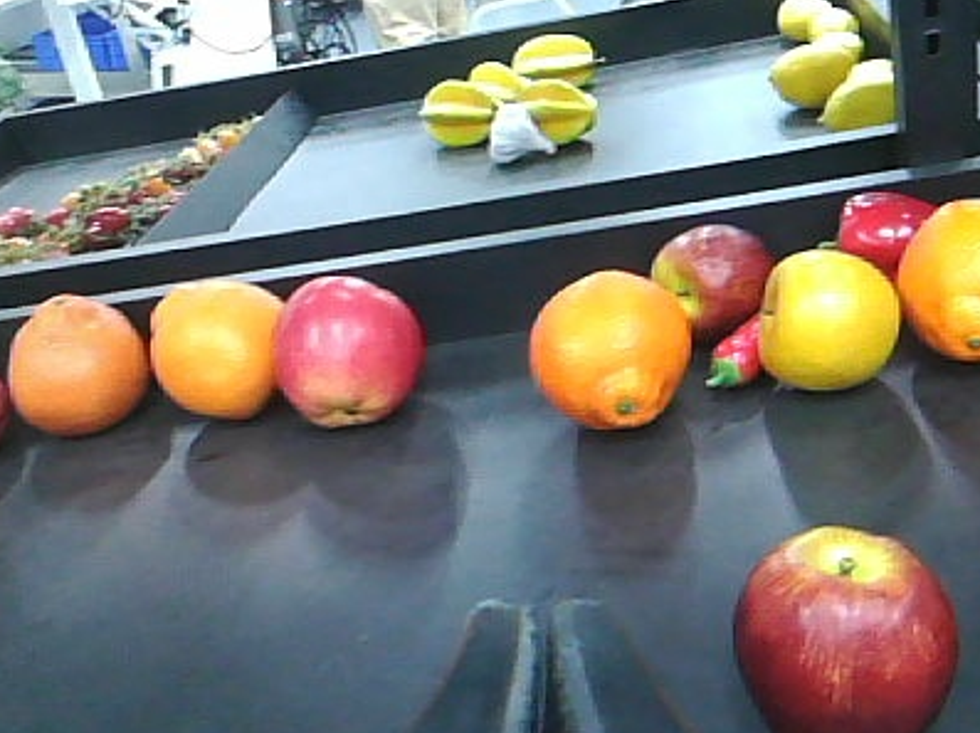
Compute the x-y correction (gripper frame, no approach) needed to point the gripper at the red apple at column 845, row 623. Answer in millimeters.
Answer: It's 108 mm to the right and 154 mm down.
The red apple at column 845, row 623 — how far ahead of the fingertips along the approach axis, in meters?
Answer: Around 0.261 m forward.
